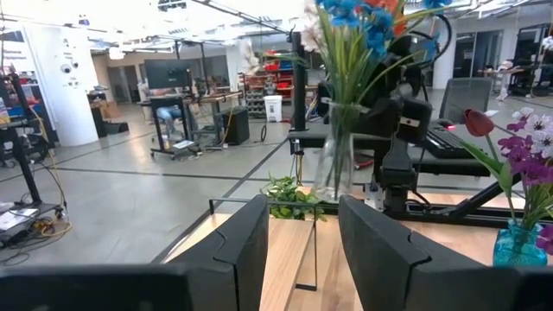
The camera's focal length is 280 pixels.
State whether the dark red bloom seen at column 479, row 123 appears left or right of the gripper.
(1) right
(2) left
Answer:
1
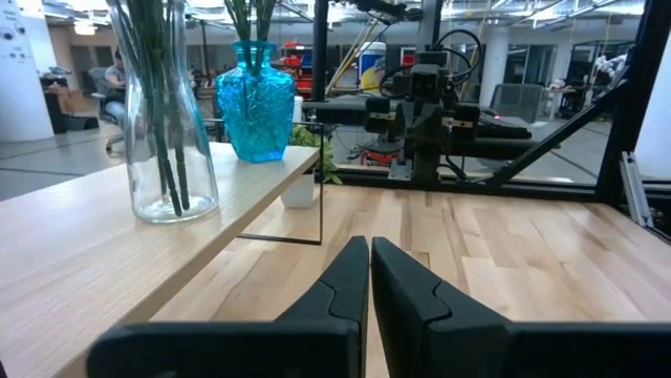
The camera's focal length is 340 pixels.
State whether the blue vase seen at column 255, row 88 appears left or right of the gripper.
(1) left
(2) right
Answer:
1
